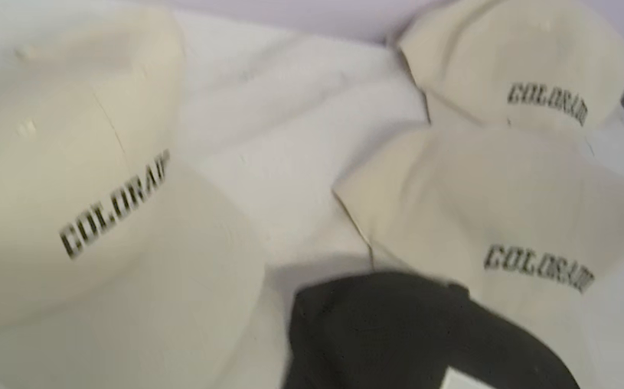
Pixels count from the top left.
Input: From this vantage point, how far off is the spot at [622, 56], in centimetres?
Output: It's 57.9 centimetres away.
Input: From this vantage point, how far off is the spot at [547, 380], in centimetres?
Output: It's 31.9 centimetres away.
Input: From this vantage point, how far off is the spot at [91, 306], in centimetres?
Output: It's 27.5 centimetres away.
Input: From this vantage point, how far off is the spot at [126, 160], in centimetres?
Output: It's 26.6 centimetres away.
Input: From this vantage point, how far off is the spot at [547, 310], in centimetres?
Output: It's 44.7 centimetres away.
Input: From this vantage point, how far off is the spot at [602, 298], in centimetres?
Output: It's 48.8 centimetres away.
